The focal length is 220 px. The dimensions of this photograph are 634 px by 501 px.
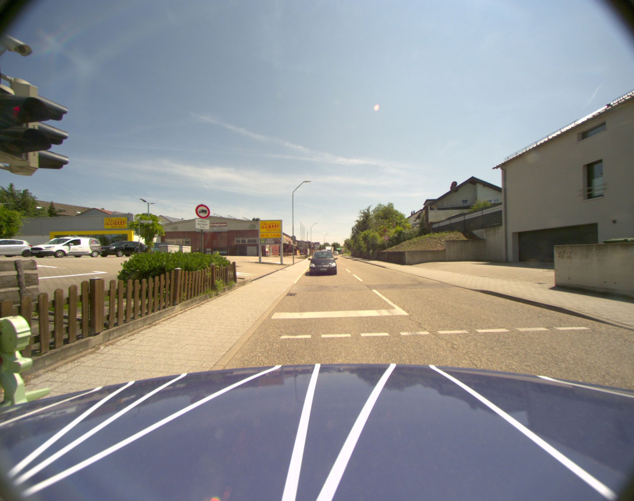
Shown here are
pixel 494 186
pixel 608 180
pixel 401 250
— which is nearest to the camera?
pixel 608 180

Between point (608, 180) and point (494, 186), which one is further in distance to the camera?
point (494, 186)

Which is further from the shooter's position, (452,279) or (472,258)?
(472,258)

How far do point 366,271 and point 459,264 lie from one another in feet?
23.4

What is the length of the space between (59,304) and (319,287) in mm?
8262

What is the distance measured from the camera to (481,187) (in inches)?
1393

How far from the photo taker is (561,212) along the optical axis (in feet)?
41.8

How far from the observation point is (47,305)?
8.99ft

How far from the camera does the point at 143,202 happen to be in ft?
64.9

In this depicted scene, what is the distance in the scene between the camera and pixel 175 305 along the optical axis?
503cm

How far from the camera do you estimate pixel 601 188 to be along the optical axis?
35.4ft

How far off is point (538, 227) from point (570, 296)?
10477mm

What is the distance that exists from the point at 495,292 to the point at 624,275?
2.66 metres

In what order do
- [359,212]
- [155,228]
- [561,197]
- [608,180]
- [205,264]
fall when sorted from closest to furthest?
[205,264]
[608,180]
[561,197]
[155,228]
[359,212]

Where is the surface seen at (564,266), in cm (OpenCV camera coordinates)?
(753, 40, 681)

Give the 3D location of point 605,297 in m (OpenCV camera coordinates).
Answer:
(7.52, 1.17, 5.84)

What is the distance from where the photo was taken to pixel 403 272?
14945 millimetres

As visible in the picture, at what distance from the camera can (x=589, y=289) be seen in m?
6.16

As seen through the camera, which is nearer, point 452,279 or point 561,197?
point 452,279

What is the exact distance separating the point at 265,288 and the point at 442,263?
14776 millimetres

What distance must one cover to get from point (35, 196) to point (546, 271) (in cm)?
8822

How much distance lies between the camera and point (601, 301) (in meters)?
5.84

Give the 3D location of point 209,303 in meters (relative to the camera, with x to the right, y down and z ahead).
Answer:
(-3.19, 1.47, 6.50)
